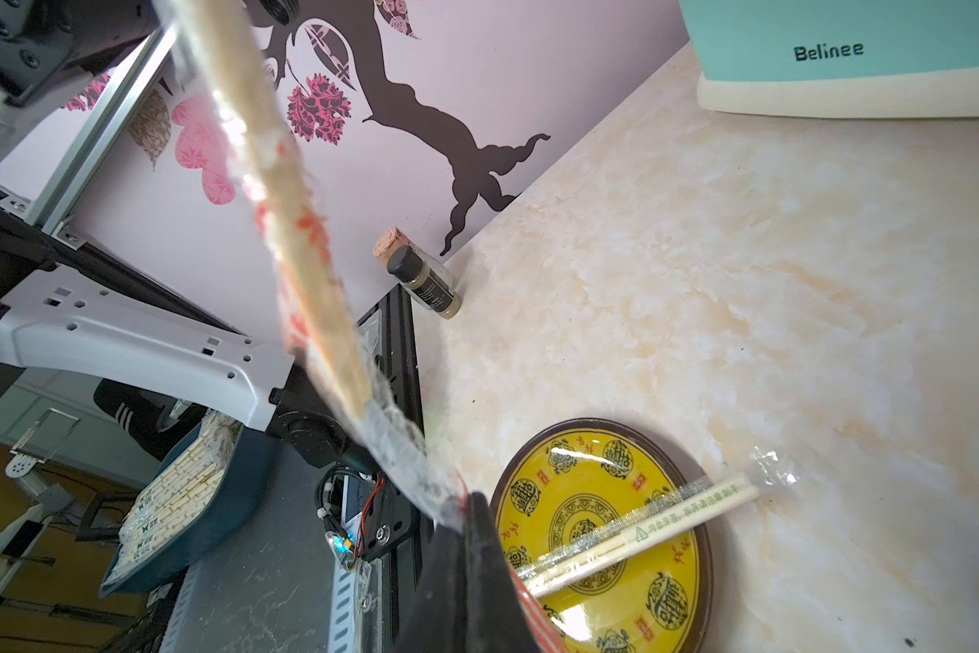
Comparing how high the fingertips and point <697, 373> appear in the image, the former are lower.
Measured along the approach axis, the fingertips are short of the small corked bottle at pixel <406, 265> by 14.7in.
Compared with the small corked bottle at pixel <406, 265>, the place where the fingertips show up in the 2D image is lower.
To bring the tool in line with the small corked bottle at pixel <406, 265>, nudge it left.
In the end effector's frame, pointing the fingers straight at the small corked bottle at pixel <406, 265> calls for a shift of 3.0in left and 3.2in down.
